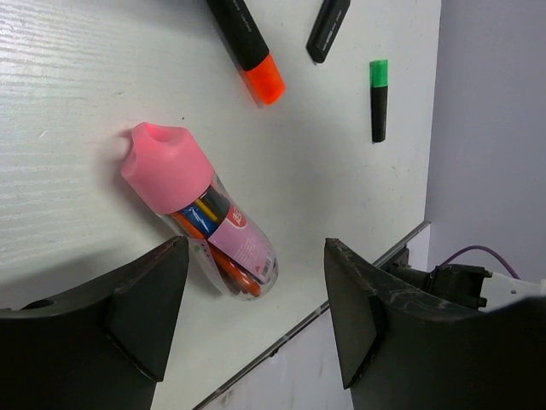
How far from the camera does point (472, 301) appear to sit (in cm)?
45.9

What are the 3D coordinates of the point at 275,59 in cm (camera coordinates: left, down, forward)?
(-0.7, -12.3, 27.7)

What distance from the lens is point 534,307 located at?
0.037 metres

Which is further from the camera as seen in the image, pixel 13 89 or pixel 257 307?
pixel 257 307

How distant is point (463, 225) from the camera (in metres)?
0.748

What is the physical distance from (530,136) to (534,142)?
0.014 m

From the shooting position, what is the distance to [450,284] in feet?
1.579

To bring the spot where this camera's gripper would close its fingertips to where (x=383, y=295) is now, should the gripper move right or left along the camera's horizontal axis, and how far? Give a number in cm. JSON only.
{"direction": "right", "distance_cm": 3.4}

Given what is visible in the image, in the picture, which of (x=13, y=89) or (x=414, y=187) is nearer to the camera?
(x=13, y=89)

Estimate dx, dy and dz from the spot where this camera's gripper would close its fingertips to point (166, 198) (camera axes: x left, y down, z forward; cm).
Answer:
(4.6, -2.2, 2.3)

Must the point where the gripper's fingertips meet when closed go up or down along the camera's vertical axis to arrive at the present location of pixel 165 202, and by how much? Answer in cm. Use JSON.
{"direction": "up", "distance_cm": 2.0}

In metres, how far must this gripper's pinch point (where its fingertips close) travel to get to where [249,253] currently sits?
0.066

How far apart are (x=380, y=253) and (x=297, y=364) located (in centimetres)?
25.6

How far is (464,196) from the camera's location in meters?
0.735

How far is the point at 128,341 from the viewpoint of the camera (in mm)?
87

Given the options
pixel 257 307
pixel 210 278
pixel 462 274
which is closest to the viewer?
pixel 210 278

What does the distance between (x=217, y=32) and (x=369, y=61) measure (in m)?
0.266

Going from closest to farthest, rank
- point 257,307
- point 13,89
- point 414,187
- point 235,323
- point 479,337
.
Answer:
1. point 479,337
2. point 13,89
3. point 235,323
4. point 257,307
5. point 414,187

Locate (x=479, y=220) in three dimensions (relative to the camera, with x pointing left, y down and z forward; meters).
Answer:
(-0.467, 0.027, 0.727)

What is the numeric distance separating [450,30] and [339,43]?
1.602 feet

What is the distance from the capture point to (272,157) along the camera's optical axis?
11.42 inches

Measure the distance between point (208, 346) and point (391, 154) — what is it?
0.408m

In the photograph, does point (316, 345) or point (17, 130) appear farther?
point (316, 345)

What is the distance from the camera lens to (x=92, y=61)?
0.166 meters

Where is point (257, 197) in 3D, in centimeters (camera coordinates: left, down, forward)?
(0.8, -0.9, 28.1)

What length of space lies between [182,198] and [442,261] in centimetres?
78.7

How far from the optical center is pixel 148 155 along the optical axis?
0.162m
